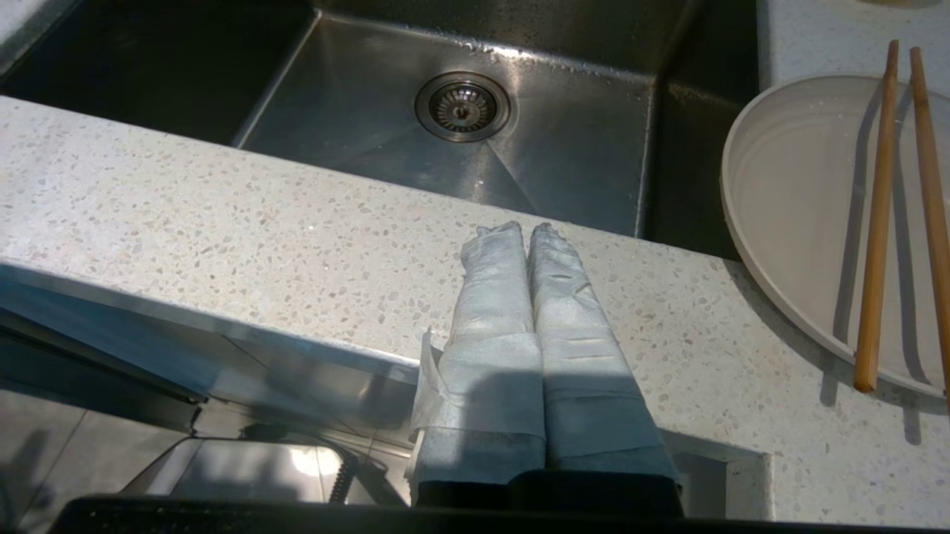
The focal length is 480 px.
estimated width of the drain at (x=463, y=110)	12 cm.
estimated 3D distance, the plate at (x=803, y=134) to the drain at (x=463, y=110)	39 cm.
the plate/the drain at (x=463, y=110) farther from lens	The drain.
